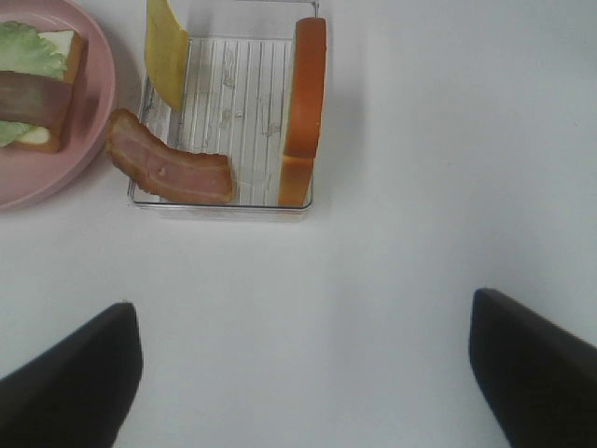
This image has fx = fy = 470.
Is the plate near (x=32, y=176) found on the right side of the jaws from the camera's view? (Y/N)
N

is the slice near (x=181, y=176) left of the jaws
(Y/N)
Y

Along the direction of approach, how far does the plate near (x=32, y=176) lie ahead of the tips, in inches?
10.7 in from the fingertips.

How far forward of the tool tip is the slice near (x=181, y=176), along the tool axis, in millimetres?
The slice near (x=181, y=176): 246 mm.

